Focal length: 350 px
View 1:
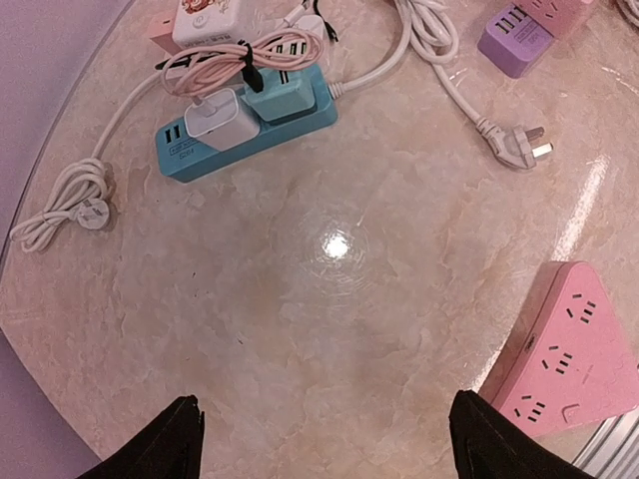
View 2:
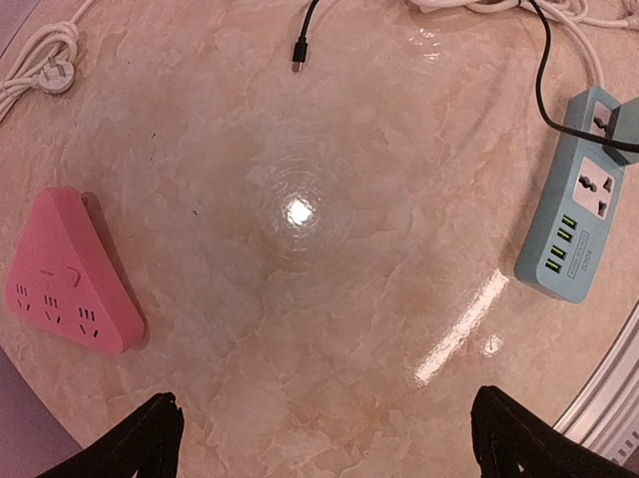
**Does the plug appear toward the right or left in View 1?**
right

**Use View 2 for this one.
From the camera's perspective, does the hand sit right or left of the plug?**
right

